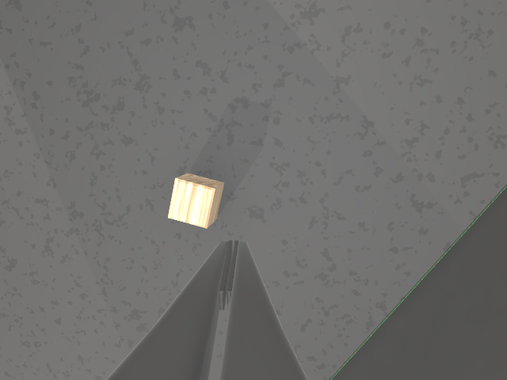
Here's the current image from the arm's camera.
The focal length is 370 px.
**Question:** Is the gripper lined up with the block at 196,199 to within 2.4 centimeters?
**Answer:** no

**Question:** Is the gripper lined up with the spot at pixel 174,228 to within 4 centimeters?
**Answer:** no

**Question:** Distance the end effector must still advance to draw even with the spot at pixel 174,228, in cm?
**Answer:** approximately 13.5 centimeters

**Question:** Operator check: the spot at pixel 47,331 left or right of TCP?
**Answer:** left

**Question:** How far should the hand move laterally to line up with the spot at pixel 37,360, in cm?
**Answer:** left by 18.6 centimeters

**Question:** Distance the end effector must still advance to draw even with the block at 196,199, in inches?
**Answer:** approximately 4.2 inches

